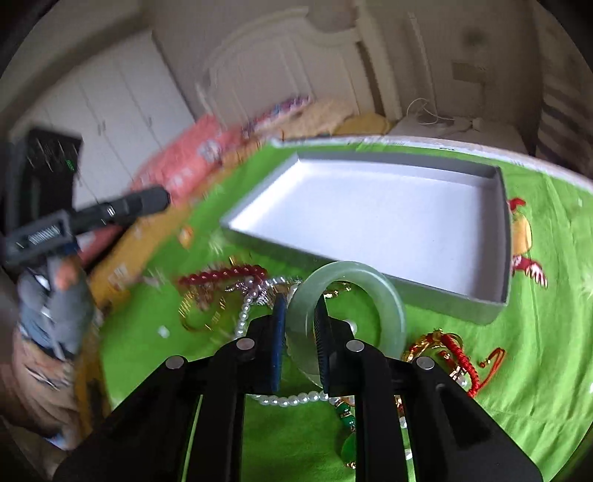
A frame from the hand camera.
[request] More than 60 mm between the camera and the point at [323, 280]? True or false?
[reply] True
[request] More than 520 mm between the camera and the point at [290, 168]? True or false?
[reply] False
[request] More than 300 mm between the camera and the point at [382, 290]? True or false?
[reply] False
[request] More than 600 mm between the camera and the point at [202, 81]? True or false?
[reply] True
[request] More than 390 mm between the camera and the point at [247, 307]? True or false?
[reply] False
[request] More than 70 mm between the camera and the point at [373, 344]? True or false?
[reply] True
